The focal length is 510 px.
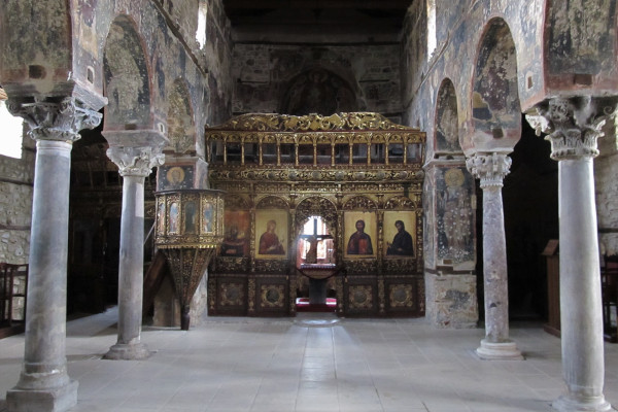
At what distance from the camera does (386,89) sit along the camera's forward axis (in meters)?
16.5

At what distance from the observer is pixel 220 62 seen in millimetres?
14484

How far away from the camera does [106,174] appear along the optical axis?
551 inches

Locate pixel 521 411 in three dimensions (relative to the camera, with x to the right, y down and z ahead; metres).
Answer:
(2.36, 2.28, 5.61)

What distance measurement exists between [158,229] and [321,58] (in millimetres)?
9309

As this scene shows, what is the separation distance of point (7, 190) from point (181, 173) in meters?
3.50

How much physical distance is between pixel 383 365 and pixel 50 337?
15.5 ft

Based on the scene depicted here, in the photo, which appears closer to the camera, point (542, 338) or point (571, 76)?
point (571, 76)

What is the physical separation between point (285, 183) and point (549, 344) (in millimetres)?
6943

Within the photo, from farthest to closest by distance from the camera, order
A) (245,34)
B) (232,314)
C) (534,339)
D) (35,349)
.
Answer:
(245,34) → (232,314) → (534,339) → (35,349)

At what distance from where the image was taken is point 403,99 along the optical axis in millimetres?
16094

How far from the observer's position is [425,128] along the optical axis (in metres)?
12.5

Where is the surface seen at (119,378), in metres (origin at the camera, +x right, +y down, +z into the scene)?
(-2.58, 2.35, 6.90)

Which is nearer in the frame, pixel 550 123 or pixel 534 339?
pixel 550 123

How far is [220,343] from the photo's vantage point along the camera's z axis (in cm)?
951

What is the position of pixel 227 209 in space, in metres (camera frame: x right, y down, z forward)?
(-2.11, 0.09, 13.02)

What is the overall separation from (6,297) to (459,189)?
969 centimetres

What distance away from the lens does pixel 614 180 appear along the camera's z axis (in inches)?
399

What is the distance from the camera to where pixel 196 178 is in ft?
38.0

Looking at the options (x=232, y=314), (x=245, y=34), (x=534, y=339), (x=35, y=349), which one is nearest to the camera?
(x=35, y=349)

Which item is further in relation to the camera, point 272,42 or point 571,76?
point 272,42

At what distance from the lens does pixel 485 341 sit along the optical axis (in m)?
8.46

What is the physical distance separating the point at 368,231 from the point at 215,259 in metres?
3.94
